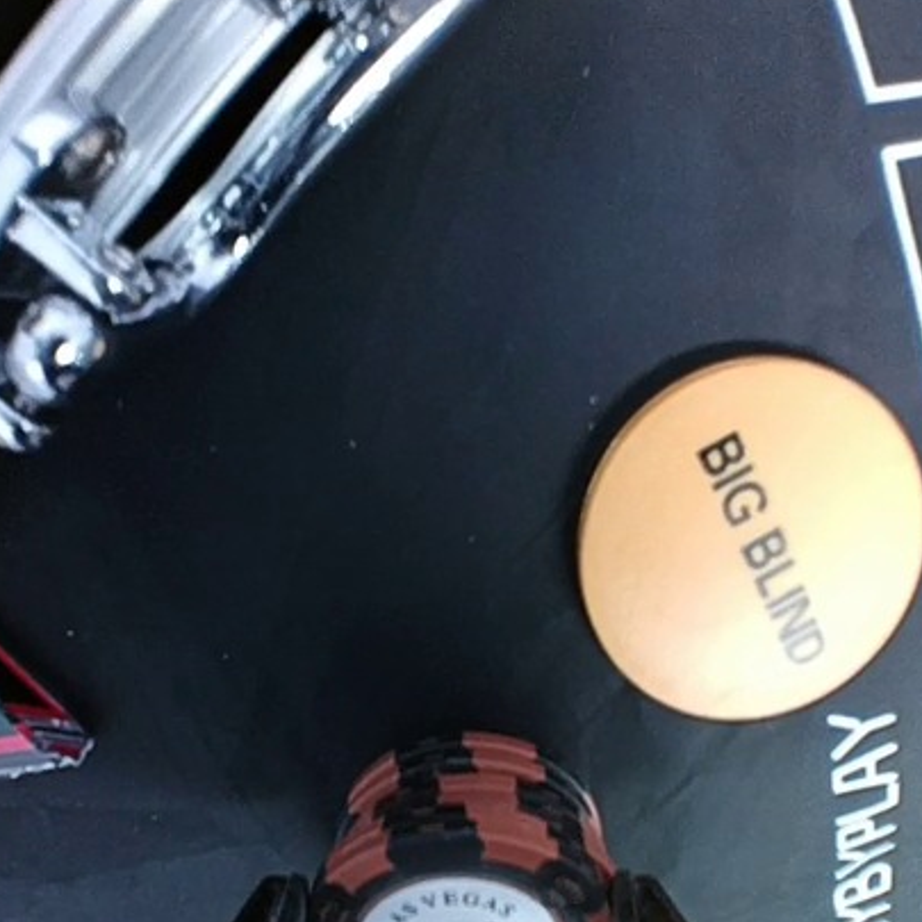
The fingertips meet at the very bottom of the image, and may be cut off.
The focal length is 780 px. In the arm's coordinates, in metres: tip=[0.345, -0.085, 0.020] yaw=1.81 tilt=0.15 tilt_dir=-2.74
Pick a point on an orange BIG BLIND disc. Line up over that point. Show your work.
Orange BIG BLIND disc: pixel (752, 540)
Going straight down, the gripper lands at: (457, 913)
Error right in the image ≈ 0.037 m
Error up in the image ≈ 0.048 m
Image right, in the arm's axes = (cos(yaw), sin(yaw)) = (cos(1.81), sin(1.81)) = (-0.237, 0.972)
Image up, in the arm's axes = (-sin(yaw), cos(yaw)) = (-0.972, -0.237)
Move = error right · image right + error up · image up = 0.037 · (-0.237, 0.972) + 0.048 · (-0.972, -0.237) = (-0.055, 0.025) m
New position = tip + move = (0.345, -0.085) + (-0.055, 0.025) = (0.290, -0.060) m
Length of the move = √((-0.055)² + 0.025²) = 0.060 m
Lined up before moving (within 0.02 m)? 0.060 ≥ 0.02, so no
